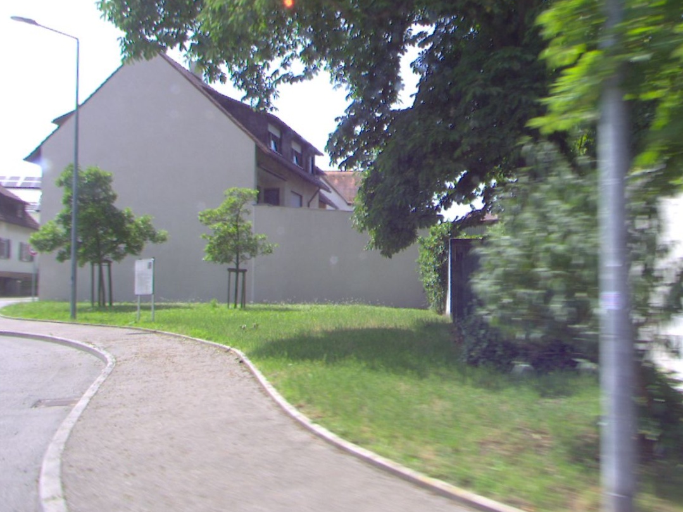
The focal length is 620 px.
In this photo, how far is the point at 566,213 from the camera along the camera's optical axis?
12.8ft

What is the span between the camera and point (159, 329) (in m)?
15.9

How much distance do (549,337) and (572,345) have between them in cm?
27

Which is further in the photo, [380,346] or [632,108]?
[380,346]

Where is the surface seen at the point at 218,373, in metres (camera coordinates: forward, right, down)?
(8.89, -1.66, 1.55)

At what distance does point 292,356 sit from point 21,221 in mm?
47426

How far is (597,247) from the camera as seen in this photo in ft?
11.5

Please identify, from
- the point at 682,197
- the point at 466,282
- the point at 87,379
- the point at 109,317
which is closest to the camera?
the point at 682,197

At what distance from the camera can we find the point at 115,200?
24250 millimetres

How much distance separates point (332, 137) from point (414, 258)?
44.9ft

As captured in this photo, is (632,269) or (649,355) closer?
(632,269)

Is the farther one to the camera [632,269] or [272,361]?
[272,361]

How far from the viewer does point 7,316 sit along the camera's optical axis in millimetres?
21349

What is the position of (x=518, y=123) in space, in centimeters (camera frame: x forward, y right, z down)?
(974, 287, -206)

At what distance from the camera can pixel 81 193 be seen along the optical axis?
23359 mm

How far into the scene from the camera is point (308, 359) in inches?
360

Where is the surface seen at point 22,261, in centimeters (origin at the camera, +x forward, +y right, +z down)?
(5185, -2428, 43)

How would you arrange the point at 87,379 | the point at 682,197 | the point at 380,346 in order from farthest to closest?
the point at 380,346 → the point at 87,379 → the point at 682,197

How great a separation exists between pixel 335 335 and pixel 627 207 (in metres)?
9.39

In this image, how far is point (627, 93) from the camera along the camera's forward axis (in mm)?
3090

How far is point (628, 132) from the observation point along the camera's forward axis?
3.07m

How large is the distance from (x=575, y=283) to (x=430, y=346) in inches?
253

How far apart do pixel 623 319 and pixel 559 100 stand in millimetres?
1297
